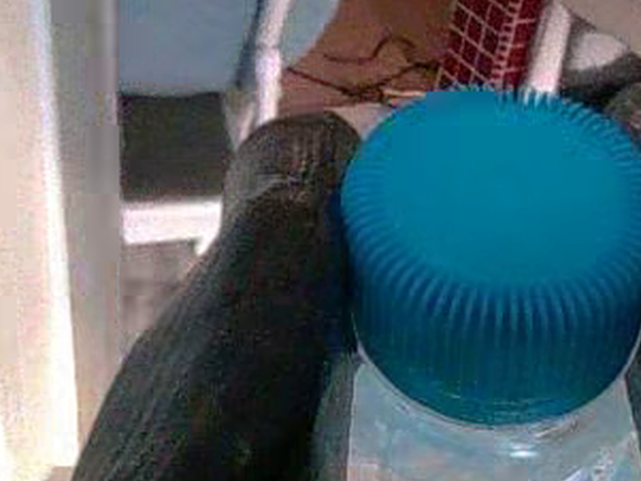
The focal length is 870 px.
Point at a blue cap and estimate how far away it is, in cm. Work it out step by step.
Position in the image: (503, 211)
Endpoints: (502, 94), (502, 422)
Size in the image = 422 - 94 = 328 px
Actual size ≈ 3.1 cm
Distance from the camera = focal length * actual size / size in the image = 870 * 3.1 / 328 = 8.2 cm
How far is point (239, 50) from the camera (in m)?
0.811
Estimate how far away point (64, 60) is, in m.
0.436
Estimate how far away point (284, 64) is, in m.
0.803
